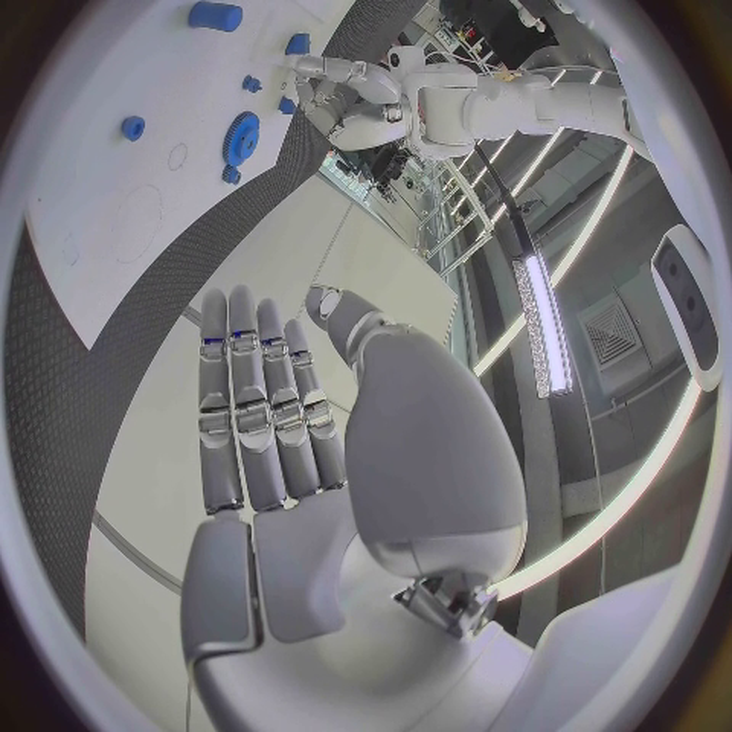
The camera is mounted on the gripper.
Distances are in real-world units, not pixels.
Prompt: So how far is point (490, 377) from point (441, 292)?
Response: About 1.49 m.

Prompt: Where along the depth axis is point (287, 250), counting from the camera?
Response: About 1.17 m.

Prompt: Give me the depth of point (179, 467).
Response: About 0.76 m.

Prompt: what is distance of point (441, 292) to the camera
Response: About 1.51 m.

